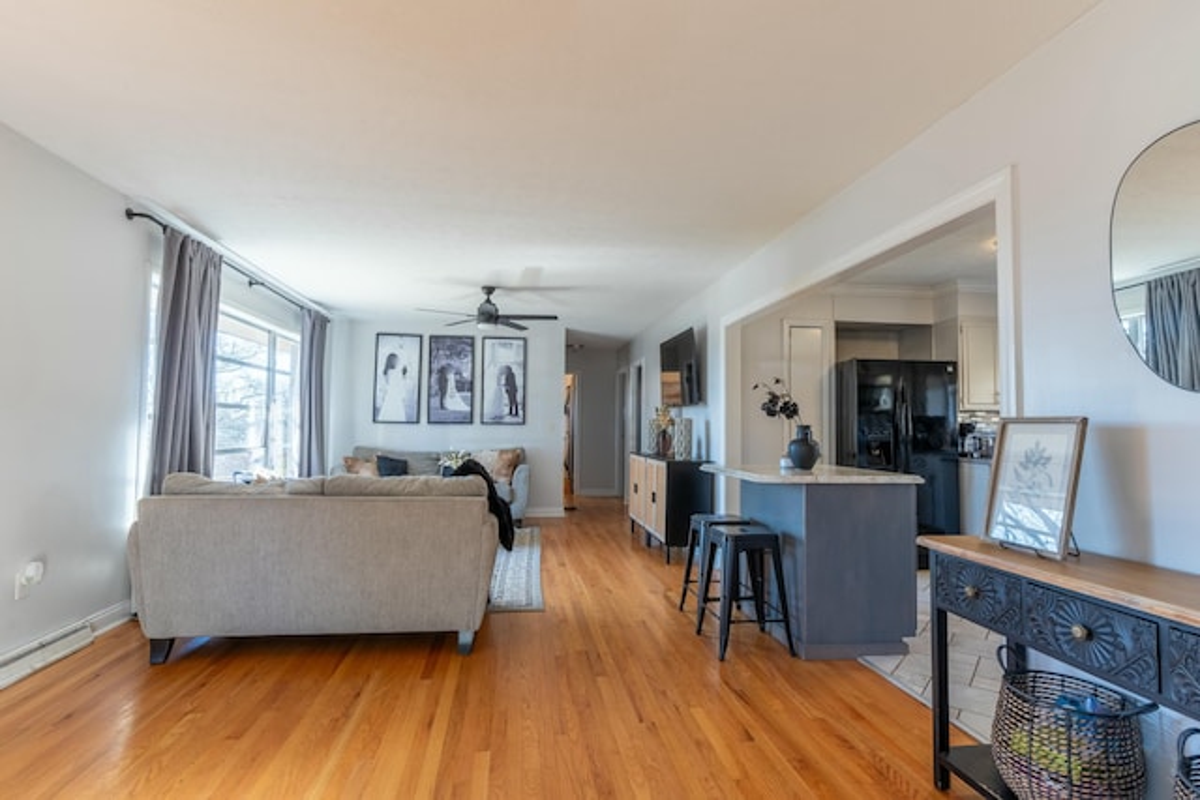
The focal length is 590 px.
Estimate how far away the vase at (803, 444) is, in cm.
319.9
